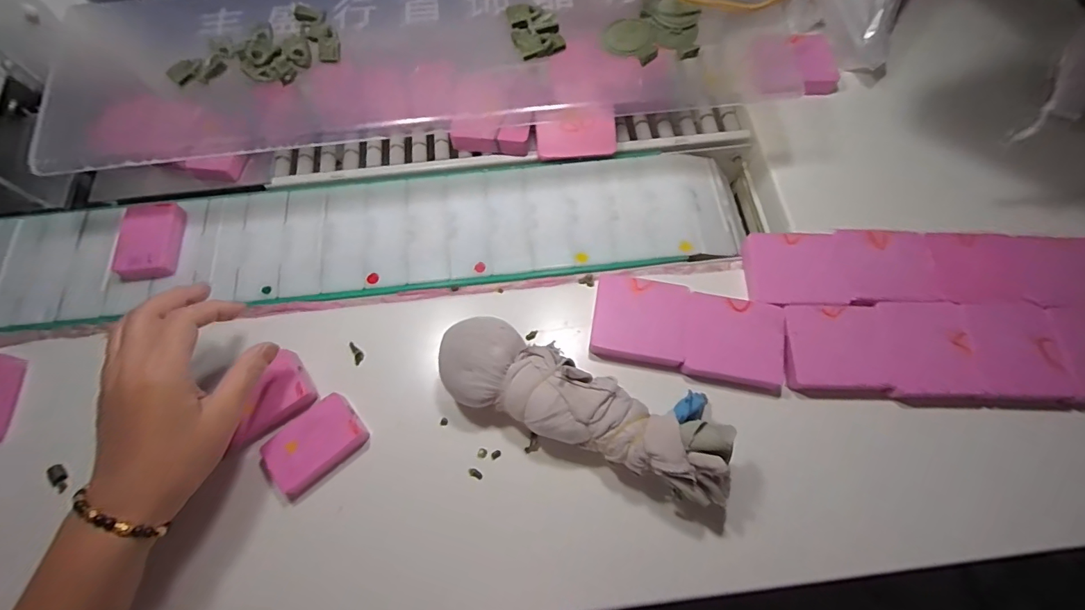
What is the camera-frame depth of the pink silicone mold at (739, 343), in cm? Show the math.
Edge pixels: (685, 334), (784, 352)
Real span across the line of sight ~ 8.3 cm
Apparent span = sqrt((784 - 685)**2 + (352 - 334)**2) = 101 px
Focal length ~ 470 px
Depth = focal length * real span / apparent span = 470 * 8.3 / 101 = 38.6 cm
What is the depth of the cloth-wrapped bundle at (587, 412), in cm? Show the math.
Edge pixels: (439, 347), (730, 468)
Real span across the line of sight ~ 23.6 cm
Apparent span = sqrt((730 - 439)**2 + (468 - 347)**2) = 315 px
Depth = focal length * real span / apparent span = 470 * 23.6 / 315 = 35.2 cm
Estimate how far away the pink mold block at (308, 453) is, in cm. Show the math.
Edge pixels: (268, 478), (354, 410)
Real span across the line of sight ~ 8.5 cm
Apparent span = sqrt((354 - 268)**2 + (478 - 410)**2) = 110 px
Depth = focal length * real span / apparent span = 470 * 8.5 / 110 = 36.3 cm
